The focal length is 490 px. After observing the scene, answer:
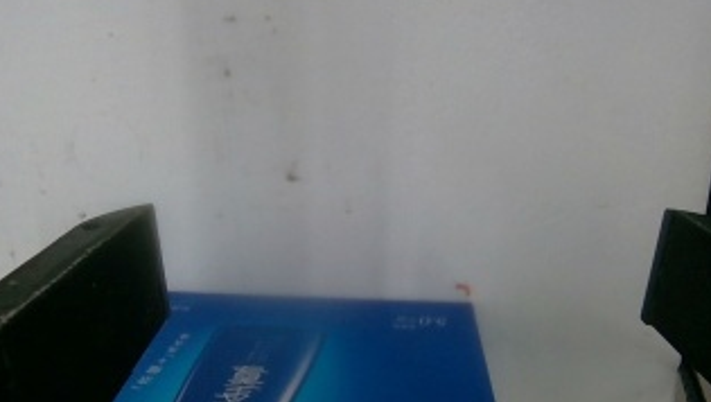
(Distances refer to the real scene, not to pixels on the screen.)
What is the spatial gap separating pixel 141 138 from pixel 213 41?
82 millimetres

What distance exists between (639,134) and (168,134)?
11.57 inches

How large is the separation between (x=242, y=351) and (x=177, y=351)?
0.038 m

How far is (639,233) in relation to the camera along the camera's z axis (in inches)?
12.07

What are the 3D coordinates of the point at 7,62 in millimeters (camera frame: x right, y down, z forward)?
(-228, -91, 320)

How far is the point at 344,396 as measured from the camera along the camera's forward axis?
0.765 feet

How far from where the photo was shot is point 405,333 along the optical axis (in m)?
0.291

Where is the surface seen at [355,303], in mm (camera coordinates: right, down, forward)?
(0, 69, 330)

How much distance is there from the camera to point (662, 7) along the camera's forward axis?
0.272 m

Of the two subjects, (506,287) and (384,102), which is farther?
(506,287)

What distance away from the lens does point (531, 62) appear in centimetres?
28.6

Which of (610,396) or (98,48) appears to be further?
(610,396)

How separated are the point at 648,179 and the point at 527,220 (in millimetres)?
75

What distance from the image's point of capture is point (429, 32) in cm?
28.8

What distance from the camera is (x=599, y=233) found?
309 millimetres

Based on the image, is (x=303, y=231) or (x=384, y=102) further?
(x=303, y=231)

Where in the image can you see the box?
[317, 394]

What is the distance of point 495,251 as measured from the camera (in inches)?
12.57
